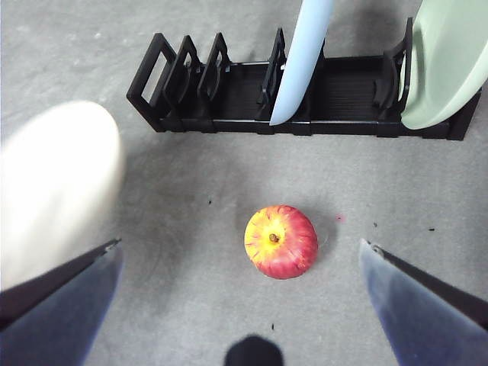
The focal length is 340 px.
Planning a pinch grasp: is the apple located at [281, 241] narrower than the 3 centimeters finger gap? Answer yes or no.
No.
